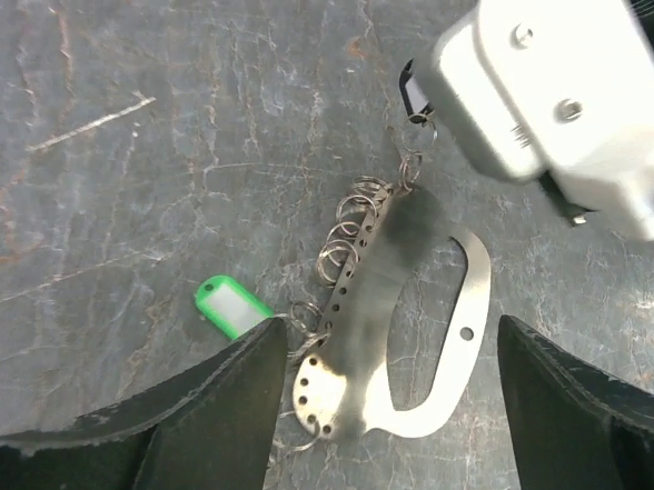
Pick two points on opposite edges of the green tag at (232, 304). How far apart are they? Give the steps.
Actual size ≈ 2.1 cm
Opposite edges: (214, 324), (245, 290)
Apparent size = √((245 - 214)² + (324 - 290)²) = 46 px
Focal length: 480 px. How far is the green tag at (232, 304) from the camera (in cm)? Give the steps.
Depth = focal length × actual size / apparent size = 480 × 2.1 / 46 = 21.9 cm
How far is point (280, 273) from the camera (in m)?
0.25
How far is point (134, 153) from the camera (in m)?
0.26
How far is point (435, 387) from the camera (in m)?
0.24
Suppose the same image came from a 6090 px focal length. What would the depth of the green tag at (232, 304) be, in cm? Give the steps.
Depth = focal length × actual size / apparent size = 6090 × 2.1 / 46 = 278.0 cm
